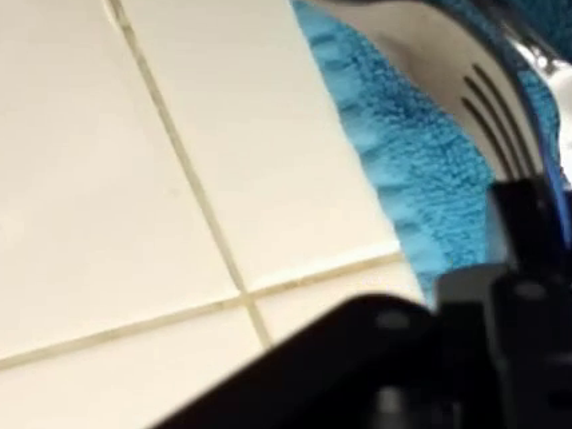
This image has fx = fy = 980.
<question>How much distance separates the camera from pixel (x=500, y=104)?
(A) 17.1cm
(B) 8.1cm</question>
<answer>A</answer>
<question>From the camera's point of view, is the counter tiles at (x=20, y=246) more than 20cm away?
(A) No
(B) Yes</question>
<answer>B</answer>
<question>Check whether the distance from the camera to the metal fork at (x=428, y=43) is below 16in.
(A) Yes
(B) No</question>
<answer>A</answer>
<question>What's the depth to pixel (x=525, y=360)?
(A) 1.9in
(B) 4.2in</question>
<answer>B</answer>
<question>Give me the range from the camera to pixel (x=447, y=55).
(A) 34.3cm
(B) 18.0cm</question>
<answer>B</answer>
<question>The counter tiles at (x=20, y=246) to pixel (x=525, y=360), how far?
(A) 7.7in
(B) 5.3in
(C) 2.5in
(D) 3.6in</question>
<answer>A</answer>
